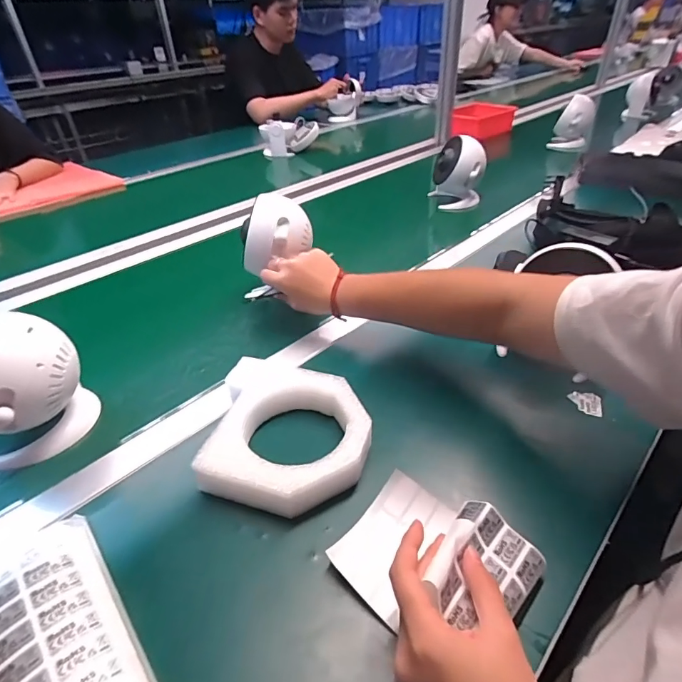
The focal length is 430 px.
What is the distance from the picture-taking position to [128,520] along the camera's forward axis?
37.9 cm

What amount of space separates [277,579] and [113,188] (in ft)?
3.90

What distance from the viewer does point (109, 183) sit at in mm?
1188

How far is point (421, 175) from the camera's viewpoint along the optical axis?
1158 mm

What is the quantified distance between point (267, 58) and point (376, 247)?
133.5 cm

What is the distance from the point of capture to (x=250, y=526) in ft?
1.21

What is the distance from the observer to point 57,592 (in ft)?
1.00

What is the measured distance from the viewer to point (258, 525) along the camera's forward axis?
368 millimetres

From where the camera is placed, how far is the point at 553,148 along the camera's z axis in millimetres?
1307

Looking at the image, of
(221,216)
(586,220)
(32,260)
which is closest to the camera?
(586,220)

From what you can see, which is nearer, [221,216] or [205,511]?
[205,511]

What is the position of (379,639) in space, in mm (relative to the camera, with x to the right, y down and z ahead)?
(27, 208, 300)

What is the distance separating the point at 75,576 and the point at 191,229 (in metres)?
0.73

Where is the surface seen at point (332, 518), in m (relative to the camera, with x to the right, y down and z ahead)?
(-0.007, 0.153, 0.371)

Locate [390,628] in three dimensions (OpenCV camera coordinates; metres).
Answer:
(0.035, 0.200, 0.299)

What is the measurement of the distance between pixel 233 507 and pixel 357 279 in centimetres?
28.7

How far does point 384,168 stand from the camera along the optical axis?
3.864ft

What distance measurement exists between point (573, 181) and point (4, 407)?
1156 millimetres

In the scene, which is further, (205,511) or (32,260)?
(32,260)

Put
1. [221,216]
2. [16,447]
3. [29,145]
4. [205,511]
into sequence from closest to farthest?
1. [205,511]
2. [16,447]
3. [221,216]
4. [29,145]

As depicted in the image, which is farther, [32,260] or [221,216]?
[32,260]

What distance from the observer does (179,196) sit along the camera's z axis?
49.89 inches

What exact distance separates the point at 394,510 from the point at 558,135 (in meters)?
1.37
